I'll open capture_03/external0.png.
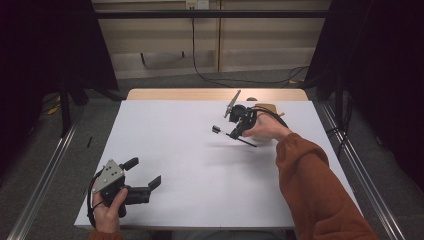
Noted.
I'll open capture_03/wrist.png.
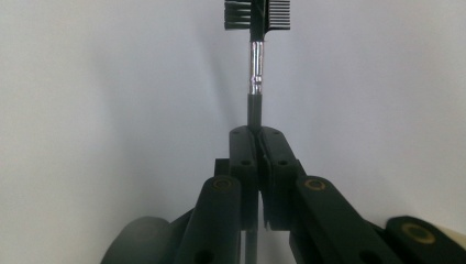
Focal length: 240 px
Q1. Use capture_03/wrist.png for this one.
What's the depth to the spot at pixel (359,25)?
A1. 6.2in.

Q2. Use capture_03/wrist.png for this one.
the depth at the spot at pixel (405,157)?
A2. 6.1in.

